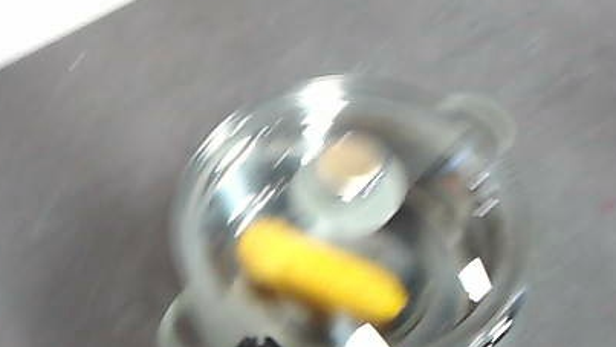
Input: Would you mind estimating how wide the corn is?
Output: ~0.051 m.
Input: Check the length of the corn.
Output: ~0.135 m.
